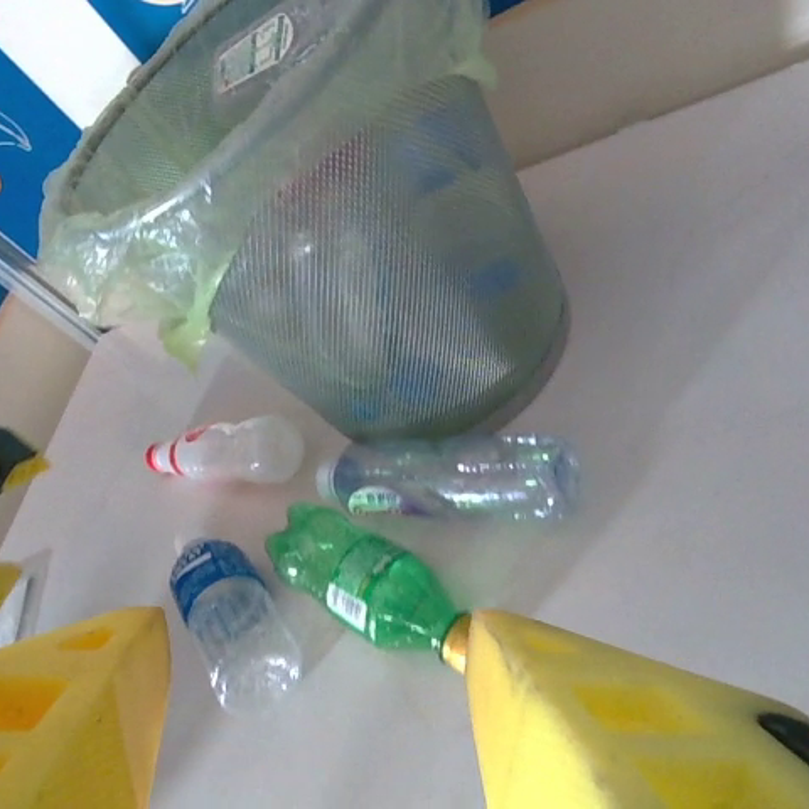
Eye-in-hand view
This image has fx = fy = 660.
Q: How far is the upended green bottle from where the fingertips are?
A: 12.2 in
